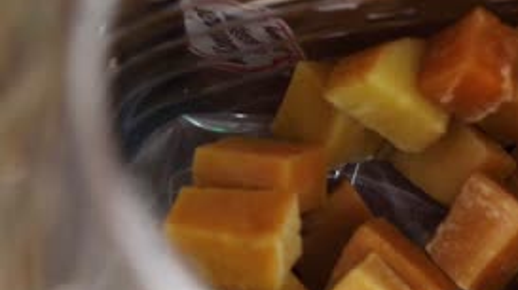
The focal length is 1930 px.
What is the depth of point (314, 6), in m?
0.312
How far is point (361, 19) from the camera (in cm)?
31.4
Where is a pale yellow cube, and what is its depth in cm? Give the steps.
Pixel: (238, 235)
Edges: (167, 220), (300, 251)
Apparent span = sqrt((300 - 167)^2 + (251 - 220)^2) = 137 px
Real span: about 2.0 cm
Distance = focal length * real span / apparent span = 1930 * 2.0 / 137 = 28.2 cm
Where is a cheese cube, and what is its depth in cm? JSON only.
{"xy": [399, 264], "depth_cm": 28.8}
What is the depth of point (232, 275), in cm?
27.8
